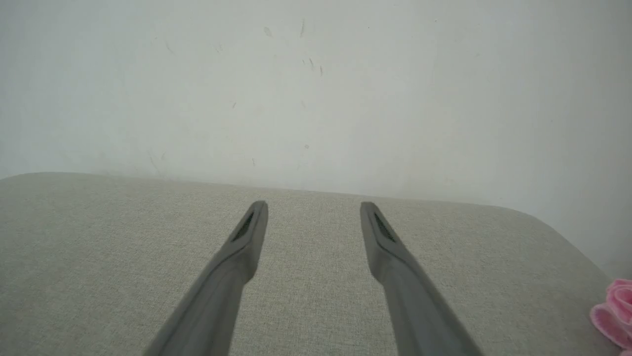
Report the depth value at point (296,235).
310 mm
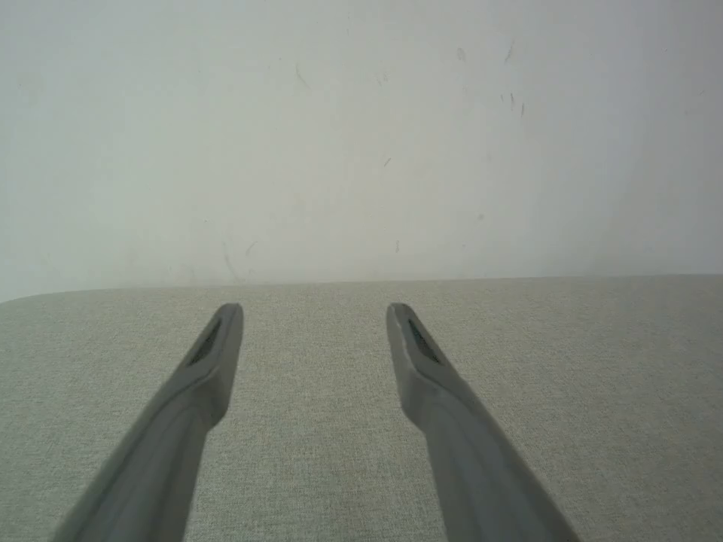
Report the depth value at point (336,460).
222 mm
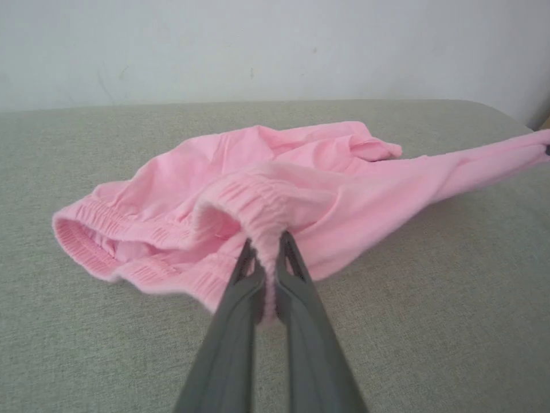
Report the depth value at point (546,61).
754 mm
